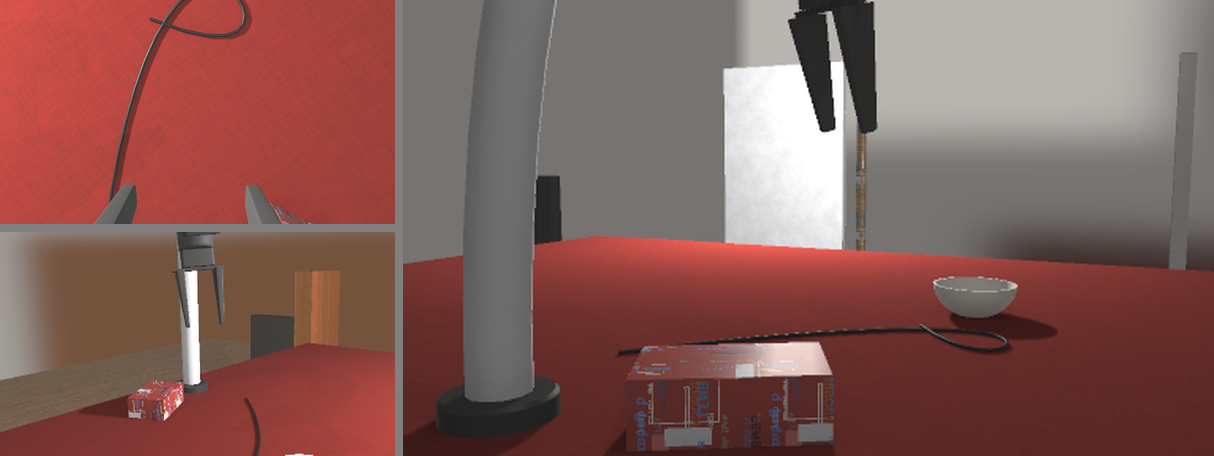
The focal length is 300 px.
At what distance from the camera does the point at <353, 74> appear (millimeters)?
387mm
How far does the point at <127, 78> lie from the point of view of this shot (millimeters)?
403mm
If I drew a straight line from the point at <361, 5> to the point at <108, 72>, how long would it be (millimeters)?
342mm
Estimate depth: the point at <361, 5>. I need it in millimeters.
381mm
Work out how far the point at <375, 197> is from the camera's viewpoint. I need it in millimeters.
395mm
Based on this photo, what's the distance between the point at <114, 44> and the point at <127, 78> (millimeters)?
47mm
